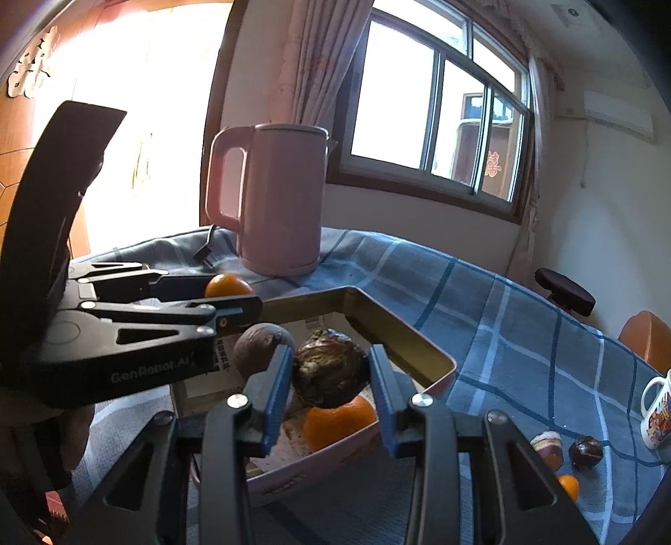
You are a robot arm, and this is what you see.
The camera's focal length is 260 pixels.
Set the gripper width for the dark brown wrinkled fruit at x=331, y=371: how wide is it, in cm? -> From the image, the width of the dark brown wrinkled fruit at x=331, y=371 is estimated at 3.7 cm.
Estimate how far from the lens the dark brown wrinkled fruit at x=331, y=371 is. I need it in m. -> Along the camera's viewing axis, the dark brown wrinkled fruit at x=331, y=371 is 0.110 m out.
